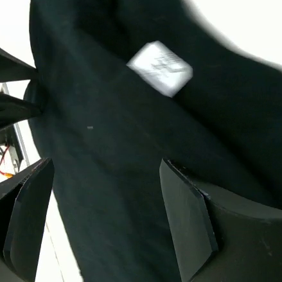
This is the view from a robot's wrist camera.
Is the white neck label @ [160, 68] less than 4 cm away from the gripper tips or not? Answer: nope
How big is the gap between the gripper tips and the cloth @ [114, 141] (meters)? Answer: 0.042 m
